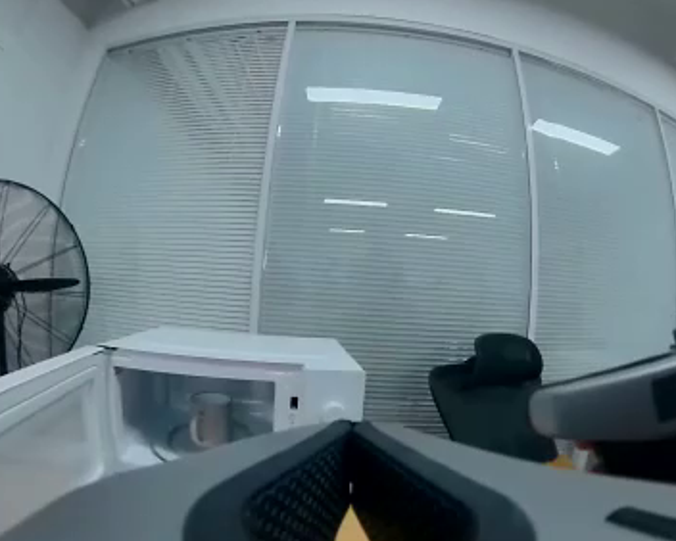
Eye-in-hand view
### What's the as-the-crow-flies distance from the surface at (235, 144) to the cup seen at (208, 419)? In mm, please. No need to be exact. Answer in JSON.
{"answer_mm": 1032}

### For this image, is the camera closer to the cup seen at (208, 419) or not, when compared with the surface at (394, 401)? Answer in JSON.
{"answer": true}

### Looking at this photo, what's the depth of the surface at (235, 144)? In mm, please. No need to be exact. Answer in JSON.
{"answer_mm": 1111}

